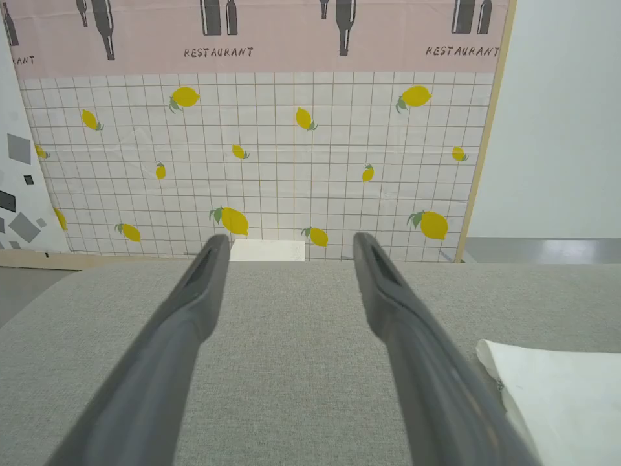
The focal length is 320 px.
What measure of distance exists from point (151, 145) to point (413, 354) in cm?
94.6

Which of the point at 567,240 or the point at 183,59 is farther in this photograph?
the point at 567,240

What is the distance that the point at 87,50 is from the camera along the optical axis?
73.1cm

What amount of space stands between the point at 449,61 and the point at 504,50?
131 mm

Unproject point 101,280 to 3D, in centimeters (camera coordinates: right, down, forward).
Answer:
(-29.0, 6.6, 41.1)

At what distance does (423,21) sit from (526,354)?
0.756m

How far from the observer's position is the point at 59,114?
31.47 inches

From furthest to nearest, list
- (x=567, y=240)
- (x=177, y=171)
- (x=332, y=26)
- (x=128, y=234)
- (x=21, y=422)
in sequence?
1. (x=567, y=240)
2. (x=128, y=234)
3. (x=177, y=171)
4. (x=332, y=26)
5. (x=21, y=422)

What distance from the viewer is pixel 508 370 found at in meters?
0.283

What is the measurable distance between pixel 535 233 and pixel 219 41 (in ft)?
4.025

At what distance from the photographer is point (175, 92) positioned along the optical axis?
787 millimetres

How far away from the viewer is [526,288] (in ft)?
1.317

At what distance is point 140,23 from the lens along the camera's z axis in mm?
712

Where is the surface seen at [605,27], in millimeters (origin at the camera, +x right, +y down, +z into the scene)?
(857, -594, 921)

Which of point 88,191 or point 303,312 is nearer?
point 303,312

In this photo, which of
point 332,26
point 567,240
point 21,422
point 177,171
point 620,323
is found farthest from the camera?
point 567,240

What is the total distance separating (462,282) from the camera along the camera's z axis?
1.352 ft

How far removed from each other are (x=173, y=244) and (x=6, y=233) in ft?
1.974

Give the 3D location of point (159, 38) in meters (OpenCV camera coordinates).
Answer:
(-0.376, -0.487, 0.729)

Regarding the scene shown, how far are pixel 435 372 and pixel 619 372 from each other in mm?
330

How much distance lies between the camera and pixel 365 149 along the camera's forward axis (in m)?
0.869

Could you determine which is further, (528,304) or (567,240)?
(567,240)

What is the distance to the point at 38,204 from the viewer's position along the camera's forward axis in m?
0.915
